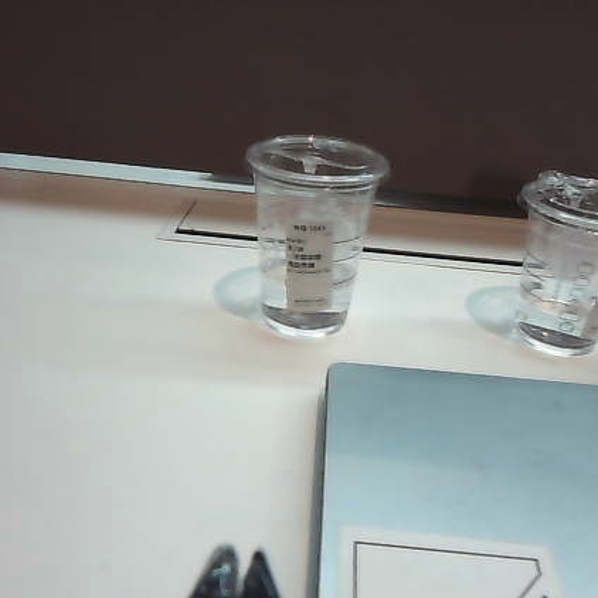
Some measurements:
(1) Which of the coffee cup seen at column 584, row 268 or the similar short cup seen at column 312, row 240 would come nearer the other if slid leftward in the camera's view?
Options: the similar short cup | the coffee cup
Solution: the coffee cup
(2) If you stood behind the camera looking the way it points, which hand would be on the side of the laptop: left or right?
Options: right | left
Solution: right
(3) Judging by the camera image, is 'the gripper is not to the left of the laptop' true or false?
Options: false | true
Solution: false
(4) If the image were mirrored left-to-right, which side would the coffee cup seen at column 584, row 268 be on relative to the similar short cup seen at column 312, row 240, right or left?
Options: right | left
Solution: left
